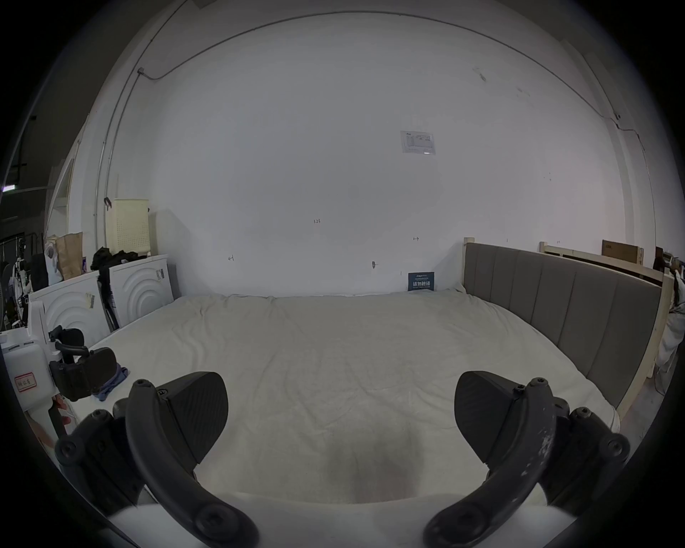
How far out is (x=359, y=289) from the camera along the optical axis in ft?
4.153

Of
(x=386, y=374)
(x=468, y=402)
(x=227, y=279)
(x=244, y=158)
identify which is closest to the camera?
(x=468, y=402)

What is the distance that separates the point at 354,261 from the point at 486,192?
1034 millimetres

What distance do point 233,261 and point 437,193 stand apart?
1.438m

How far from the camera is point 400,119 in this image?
40.58 inches

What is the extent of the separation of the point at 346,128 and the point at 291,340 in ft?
4.069

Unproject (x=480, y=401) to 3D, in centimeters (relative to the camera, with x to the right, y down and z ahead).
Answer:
(5.7, 5.2, 6.0)

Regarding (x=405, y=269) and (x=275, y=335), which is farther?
(x=405, y=269)

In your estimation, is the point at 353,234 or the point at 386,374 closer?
the point at 386,374

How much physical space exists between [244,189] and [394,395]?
54.94 inches

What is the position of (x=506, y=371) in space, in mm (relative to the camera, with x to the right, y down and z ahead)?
(447, 263, 391)

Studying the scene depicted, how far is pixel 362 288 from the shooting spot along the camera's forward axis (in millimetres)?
1263

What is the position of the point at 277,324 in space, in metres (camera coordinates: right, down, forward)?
(-0.279, 0.211, 0.824)

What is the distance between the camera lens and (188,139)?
1.107 meters

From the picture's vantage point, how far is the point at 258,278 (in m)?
1.295

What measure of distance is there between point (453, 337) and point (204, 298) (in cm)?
141.7

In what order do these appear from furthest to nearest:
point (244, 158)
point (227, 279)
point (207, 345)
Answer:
point (227, 279) > point (244, 158) > point (207, 345)

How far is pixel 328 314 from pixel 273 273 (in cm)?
56.0

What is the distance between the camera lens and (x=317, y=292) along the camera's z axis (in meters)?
1.284

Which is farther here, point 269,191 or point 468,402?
point 269,191

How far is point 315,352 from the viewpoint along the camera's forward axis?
0.614 m

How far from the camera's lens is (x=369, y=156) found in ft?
3.616

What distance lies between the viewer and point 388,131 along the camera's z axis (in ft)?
3.467
